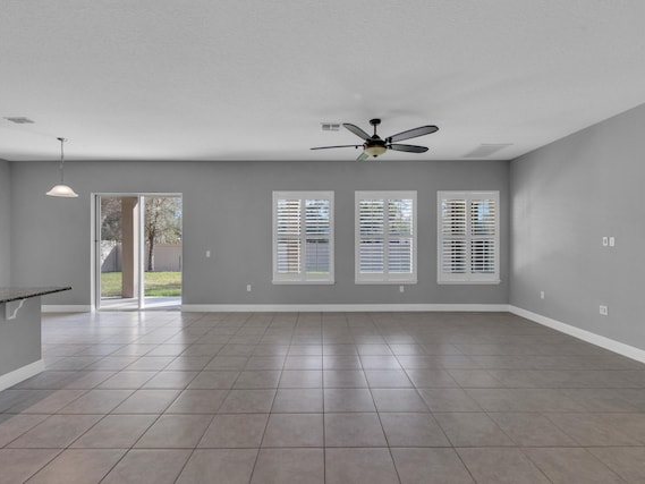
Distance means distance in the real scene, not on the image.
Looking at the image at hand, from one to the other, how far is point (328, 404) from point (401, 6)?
9.58 ft

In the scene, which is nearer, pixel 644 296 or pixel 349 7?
pixel 349 7

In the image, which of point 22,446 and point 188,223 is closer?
point 22,446

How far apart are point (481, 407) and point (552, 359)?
1743 mm

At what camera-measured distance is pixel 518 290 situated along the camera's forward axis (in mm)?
6385

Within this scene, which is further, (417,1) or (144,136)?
(144,136)

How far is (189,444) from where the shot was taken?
2.32 m

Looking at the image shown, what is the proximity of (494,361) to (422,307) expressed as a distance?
2.71 m

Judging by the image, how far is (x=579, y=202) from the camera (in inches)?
193

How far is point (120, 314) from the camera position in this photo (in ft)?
21.0

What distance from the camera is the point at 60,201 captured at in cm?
658

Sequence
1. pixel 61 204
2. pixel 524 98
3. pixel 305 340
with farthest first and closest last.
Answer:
pixel 61 204
pixel 305 340
pixel 524 98

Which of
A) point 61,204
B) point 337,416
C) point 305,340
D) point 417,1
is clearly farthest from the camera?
point 61,204

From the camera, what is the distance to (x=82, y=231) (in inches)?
259

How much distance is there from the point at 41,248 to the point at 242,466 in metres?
6.61

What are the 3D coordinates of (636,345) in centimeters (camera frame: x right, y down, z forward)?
(353, 116, 402)

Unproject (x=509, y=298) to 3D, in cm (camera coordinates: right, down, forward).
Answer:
(349, 106, 666)

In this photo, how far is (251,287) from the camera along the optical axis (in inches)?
261

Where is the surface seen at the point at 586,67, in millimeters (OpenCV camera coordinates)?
(2269, -1499, 3070)

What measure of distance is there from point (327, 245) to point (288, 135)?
2360 mm

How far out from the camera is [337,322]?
18.9 feet

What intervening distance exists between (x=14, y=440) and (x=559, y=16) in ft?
15.1

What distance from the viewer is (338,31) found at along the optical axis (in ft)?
8.20
